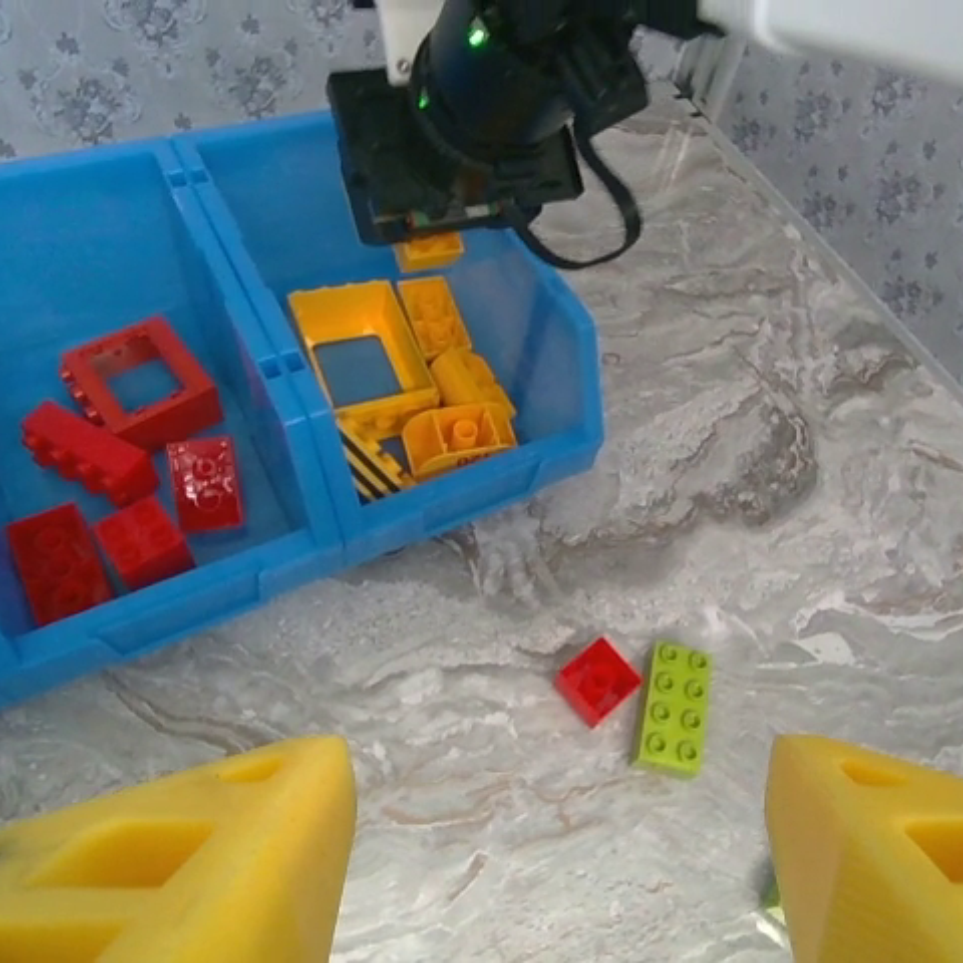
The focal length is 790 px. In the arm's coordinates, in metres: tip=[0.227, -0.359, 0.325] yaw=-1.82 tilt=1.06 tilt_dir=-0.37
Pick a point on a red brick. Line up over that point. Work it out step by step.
Red brick: pixel (598, 681)
Where the gripper would land: (416, 953)
Error right in the image ≈ 0.080 m
Error up in the image ≈ 0.120 m
Image right, in the arm's axes = (cos(yaw), sin(yaw)) = (cos(-1.82), sin(-1.82)) = (-0.247, -0.969)
Image up, in the arm's axes = (-sin(yaw), cos(yaw)) = (0.969, -0.247)
Move = error right · image right + error up · image up = 0.080 · (-0.247, -0.969) + 0.120 · (0.969, -0.247) = (0.097, -0.107) m
Goal = tip + move = (0.227, -0.359) + (0.097, -0.107) = (0.324, -0.466) m
Length of the move = √(0.097² + (-0.107)²) = 0.144 m
Lined up already (within 0.02 m)? 0.144 ≥ 0.02, so no
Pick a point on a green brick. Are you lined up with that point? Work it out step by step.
Green brick: pixel (675, 707)
Where the gripper would land: (416, 953)
Error right in the image ≈ 0.120 m
Error up in the image ≈ 0.110 m
Image right, in the arm's axes = (cos(yaw), sin(yaw)) = (cos(-1.82), sin(-1.82)) = (-0.247, -0.969)
Image up, in the arm's axes = (-sin(yaw), cos(yaw)) = (0.969, -0.247)
Move = error right · image right + error up · image up = 0.120 · (-0.247, -0.969) + 0.110 · (0.969, -0.247) = (0.077, -0.143) m
Goal = tip + move = (0.227, -0.359) + (0.077, -0.143) = (0.304, -0.502) m
Length of the move = √(0.077² + (-0.143)²) = 0.162 m
Lined up (within 0.02 m)? 0.162 ≥ 0.02, so no
